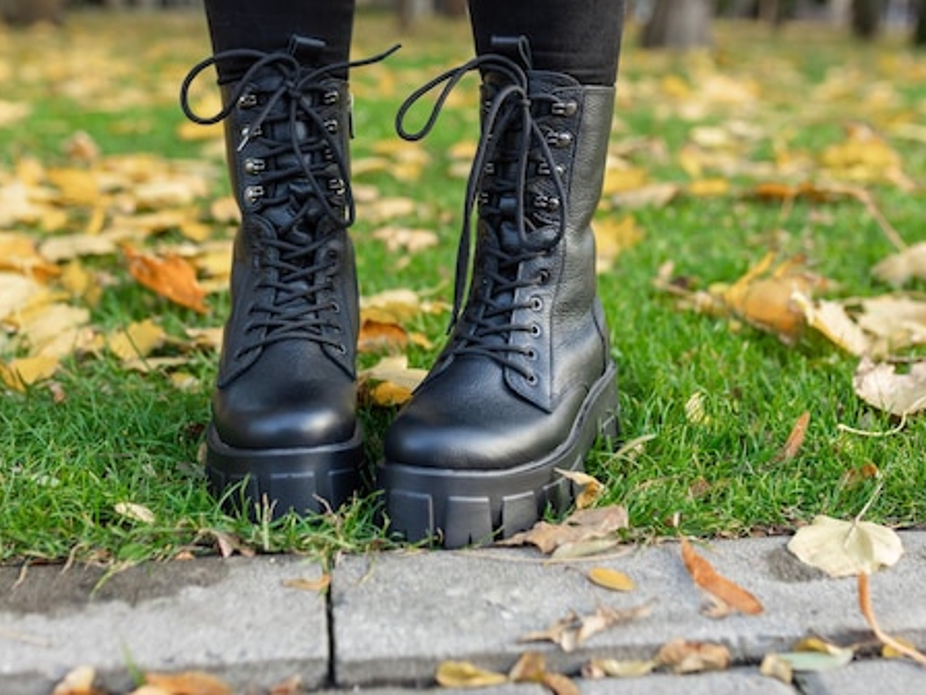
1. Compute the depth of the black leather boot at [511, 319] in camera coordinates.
It's roughly 110.7 centimeters from the lens.
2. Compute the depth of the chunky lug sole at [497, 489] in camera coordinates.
It's roughly 105.0 centimeters from the lens.
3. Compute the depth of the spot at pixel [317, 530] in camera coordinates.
It's roughly 105.2 centimeters from the lens.
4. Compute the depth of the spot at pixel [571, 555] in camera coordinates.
It's roughly 103.0 centimeters from the lens.
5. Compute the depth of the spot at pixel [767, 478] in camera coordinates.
It's roughly 111.2 centimeters from the lens.
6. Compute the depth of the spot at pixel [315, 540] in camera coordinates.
It's roughly 104.3 centimeters from the lens.
